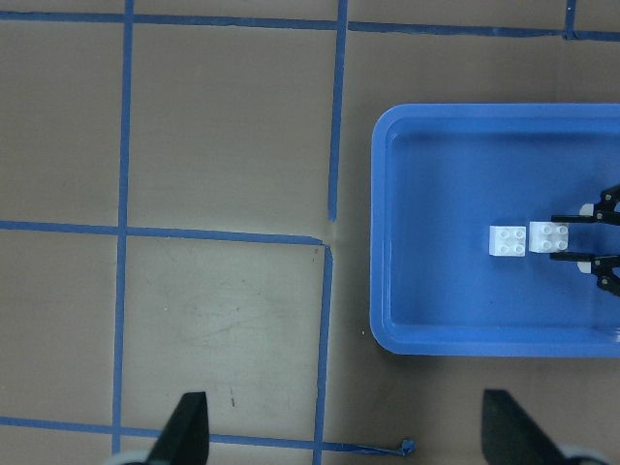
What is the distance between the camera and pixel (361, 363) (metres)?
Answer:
0.518 metres from the camera.
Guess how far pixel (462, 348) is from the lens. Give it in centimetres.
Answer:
Approximately 48.2 centimetres.
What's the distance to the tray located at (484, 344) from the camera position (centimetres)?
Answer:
It's roughly 48.1 centimetres from the lens.
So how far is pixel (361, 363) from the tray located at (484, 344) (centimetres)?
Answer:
My estimate is 13.7 centimetres.
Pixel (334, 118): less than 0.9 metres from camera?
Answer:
Yes.
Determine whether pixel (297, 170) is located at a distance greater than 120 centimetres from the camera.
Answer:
No.
